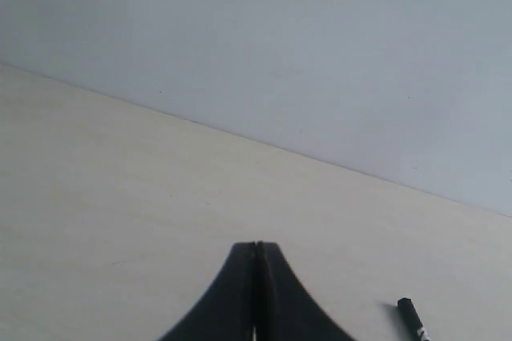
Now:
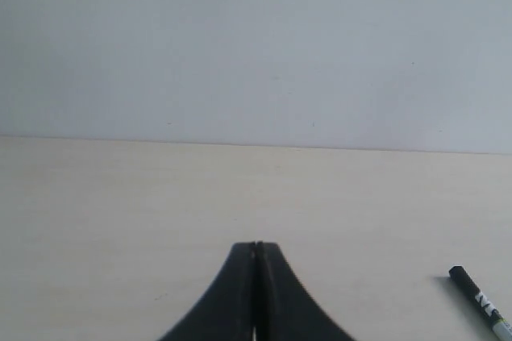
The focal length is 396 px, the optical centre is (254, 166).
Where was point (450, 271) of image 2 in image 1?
[398, 301]
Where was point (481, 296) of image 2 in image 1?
[423, 331]
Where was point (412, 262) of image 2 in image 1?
[365, 285]
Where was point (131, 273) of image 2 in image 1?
[92, 234]
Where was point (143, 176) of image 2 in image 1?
[121, 139]
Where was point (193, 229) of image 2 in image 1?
[163, 204]
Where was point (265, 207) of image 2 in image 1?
[238, 200]
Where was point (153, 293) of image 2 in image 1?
[111, 259]
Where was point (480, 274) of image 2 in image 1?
[424, 310]
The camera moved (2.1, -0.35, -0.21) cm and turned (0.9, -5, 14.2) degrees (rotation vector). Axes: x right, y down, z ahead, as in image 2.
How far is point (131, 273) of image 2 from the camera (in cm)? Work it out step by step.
Same point in image 1: (92, 234)
Lens distortion: small
Without the rotation = (92, 234) rotated by (-0.9, 5, -14.2) degrees = (152, 271)
Parallax in x = 152 - 131 = 21 px
Pixels from centre = 152 - 254 = -102 px
Depth = (focal length * move right - pixels from centre * move ahead) / parallax = (396 * 2.1 - (-102) * (-0.21)) / 21 = (831.6 - 21.42) / 21 = 810.18 / 21 = 38.6 cm
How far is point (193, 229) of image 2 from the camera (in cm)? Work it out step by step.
Same point in image 1: (163, 204)
Lens distortion: small
Without the rotation = (163, 204) rotated by (-0.9, 5, -14.2) degrees = (211, 226)
Parallax in x = 211 - 193 = 18 px
Pixels from centre = 211 - 254 = -43 px
Depth = (focal length * move right - pixels from centre * move ahead) / parallax = (396 * 2.1 - (-43) * (-0.21)) / 18 = (831.6 - 9.03) / 18 = 822.57 / 18 = 45.7 cm
